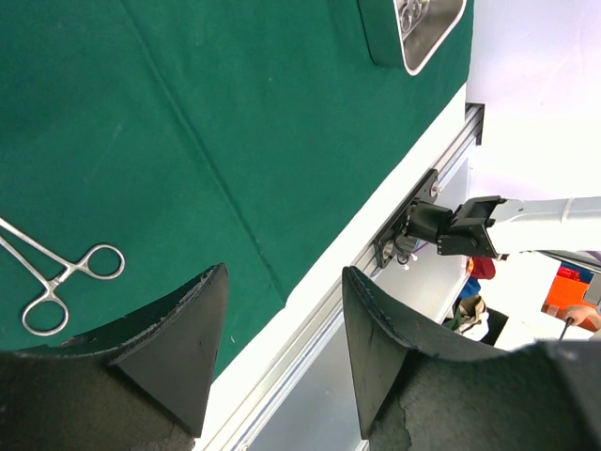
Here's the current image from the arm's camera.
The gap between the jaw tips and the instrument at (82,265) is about 0.162 metres.
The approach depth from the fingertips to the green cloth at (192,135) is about 0.142 metres.
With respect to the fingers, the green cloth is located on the left.
